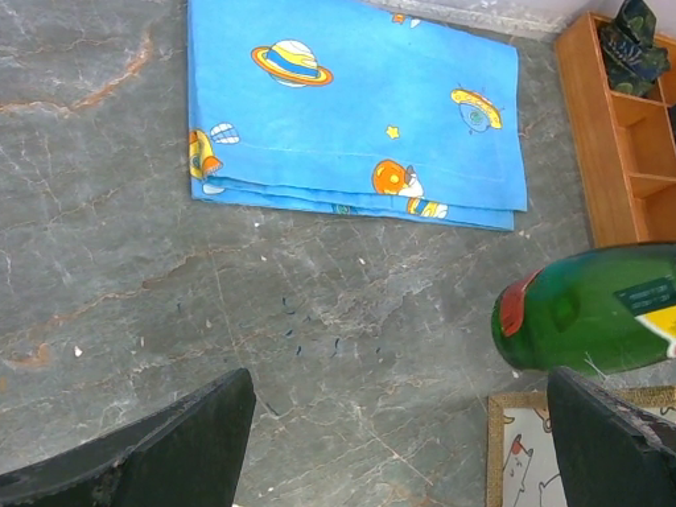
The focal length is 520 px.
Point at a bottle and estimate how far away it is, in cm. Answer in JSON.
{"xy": [610, 310], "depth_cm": 24.8}
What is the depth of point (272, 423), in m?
0.331
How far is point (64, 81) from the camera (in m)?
0.316
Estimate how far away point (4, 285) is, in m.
0.281
